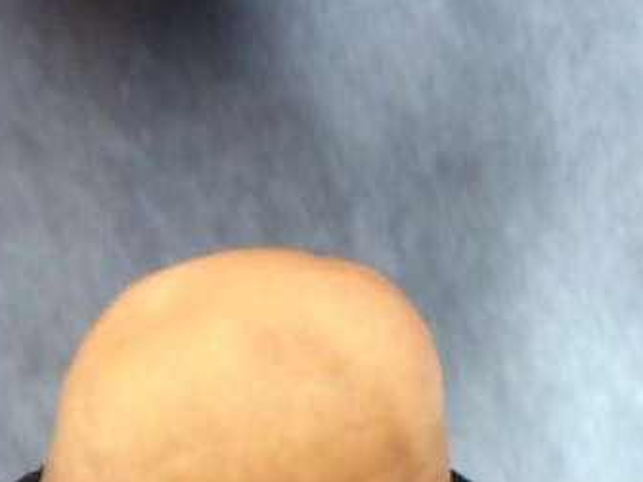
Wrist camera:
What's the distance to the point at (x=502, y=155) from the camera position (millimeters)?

149 mm.

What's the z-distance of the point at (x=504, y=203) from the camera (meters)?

0.150 m.

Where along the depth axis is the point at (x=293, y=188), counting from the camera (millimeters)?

145 mm.

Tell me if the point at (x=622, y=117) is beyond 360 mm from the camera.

Nope.

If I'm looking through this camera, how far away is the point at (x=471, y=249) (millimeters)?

149 mm.

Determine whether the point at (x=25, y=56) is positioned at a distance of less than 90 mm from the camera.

Nope.

